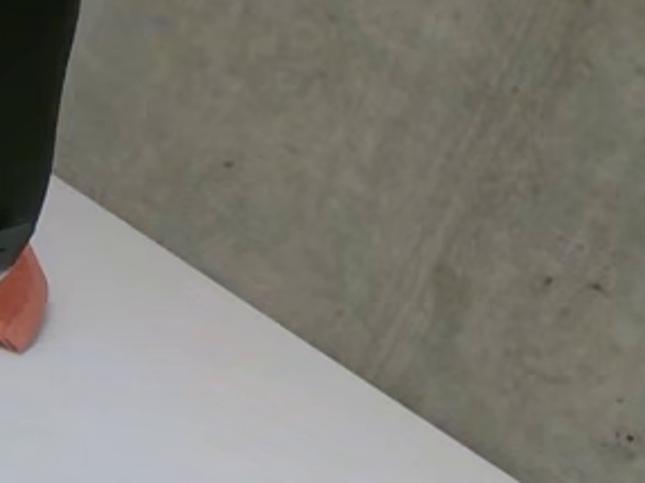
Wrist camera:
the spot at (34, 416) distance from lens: 53.0 cm.
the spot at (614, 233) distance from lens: 66.2 cm.
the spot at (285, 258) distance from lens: 80.5 cm.
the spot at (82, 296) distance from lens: 69.3 cm.
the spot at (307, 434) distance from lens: 63.5 cm.
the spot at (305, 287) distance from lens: 79.7 cm.
